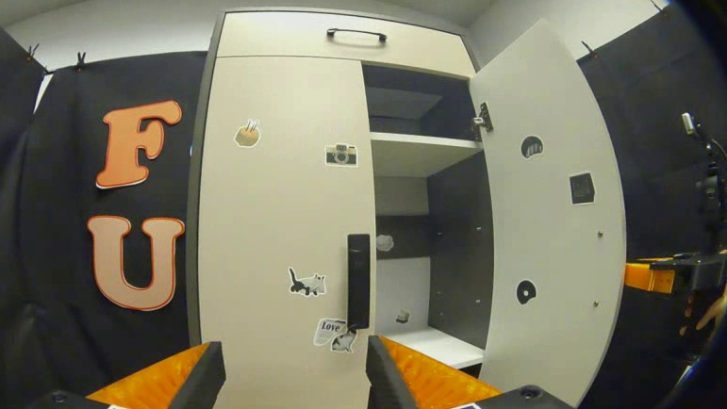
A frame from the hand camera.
straight-line distance pixel (336, 29) to pixel (402, 334) (cm) = 79
sensor-to-pixel (440, 67) distance (cm) = 54
pixel (373, 362) vs pixel (478, 264) nearer camera = pixel (373, 362)
